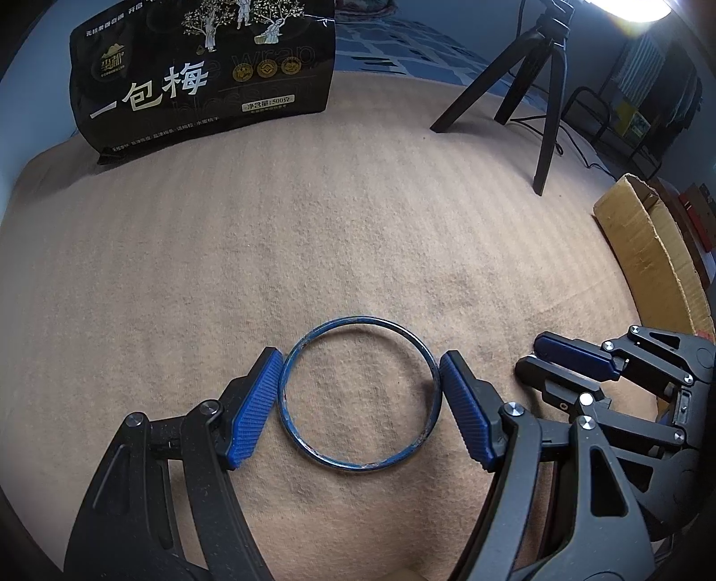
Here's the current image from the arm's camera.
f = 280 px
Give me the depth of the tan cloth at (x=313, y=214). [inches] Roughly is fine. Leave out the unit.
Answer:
6
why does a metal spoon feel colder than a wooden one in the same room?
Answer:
Metal conducts heat away from your hand faster than wood does.
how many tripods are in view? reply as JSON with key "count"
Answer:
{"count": 1}
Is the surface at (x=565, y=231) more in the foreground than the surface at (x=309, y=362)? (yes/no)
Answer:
no
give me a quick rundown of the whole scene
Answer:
A thin blue ring lies on a tan cloth between the blue-padded jaws of a black gripper, with another black gripper at the right edge. Behind it are a black printed bag, a black tripod and an open cardboard box. A bright lamp shines at the top right.
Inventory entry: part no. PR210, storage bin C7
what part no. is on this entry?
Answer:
PR210
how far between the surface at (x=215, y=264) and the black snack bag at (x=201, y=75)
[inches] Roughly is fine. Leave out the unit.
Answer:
6
